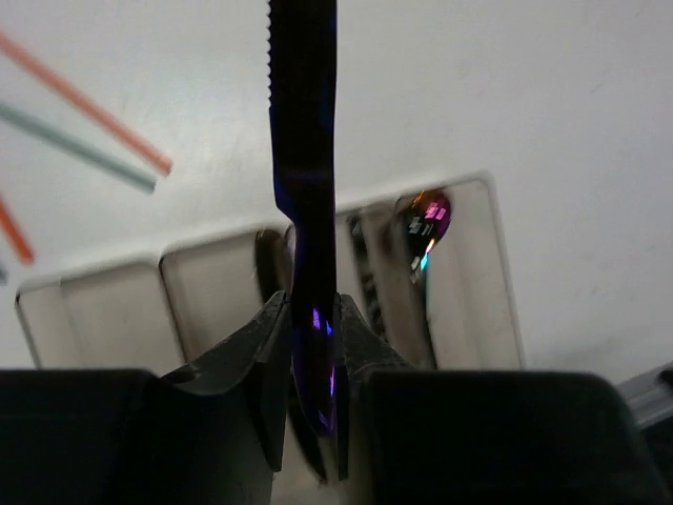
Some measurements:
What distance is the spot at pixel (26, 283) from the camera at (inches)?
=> ~11.1 in.
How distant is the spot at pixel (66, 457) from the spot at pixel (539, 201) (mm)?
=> ~414 mm.
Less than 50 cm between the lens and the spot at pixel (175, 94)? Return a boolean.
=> True
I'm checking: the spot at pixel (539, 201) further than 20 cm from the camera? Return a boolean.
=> True
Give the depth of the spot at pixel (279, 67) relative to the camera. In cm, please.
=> ~11.4 cm.
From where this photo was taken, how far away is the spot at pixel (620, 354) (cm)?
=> ~41.9 cm.
